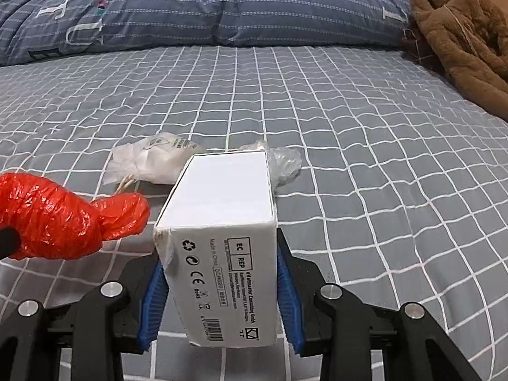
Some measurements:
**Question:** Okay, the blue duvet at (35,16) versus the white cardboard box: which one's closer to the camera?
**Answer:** the white cardboard box

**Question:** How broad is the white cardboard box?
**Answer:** 40 millimetres

